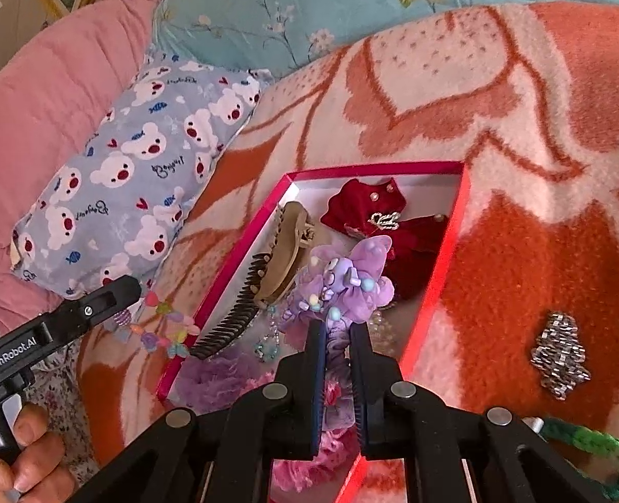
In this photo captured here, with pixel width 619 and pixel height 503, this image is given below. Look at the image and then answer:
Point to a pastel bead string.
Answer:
(159, 337)

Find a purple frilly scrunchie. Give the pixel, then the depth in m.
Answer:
[343, 286], 0.119 m

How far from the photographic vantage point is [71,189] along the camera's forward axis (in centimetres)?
39.4

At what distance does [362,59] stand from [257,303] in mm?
374

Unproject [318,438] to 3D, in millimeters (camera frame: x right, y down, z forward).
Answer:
(2, 46, 69)

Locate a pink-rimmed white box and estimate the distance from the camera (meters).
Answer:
(451,245), 0.208 meters

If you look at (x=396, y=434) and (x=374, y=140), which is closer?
(x=396, y=434)

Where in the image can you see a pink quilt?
(20, 112)

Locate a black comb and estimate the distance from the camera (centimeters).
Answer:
(231, 322), 28.8 centimeters

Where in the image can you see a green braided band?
(601,450)

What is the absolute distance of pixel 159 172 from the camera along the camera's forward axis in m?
0.46

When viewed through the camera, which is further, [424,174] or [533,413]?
[424,174]

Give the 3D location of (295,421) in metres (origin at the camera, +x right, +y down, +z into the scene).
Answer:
(-0.004, 0.043, 0.072)

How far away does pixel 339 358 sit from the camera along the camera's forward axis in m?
0.12

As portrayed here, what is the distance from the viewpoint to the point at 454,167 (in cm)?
23.3

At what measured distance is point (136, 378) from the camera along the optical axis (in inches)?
13.67

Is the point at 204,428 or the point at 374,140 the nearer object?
the point at 204,428

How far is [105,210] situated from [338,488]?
1.520 ft

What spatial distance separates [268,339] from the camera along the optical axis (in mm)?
256

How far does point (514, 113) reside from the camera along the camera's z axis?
9.81 inches

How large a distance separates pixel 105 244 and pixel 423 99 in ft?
1.58

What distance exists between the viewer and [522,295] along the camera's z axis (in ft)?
0.58

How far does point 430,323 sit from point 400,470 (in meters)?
0.10
